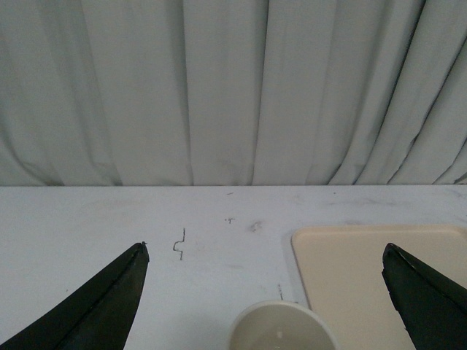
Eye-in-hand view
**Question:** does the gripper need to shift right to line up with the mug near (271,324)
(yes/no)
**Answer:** yes

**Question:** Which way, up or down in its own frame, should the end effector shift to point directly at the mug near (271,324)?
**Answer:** down

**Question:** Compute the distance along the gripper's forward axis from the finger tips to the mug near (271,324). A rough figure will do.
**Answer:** about 10 centimetres

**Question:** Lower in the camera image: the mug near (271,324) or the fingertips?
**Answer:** the mug near (271,324)

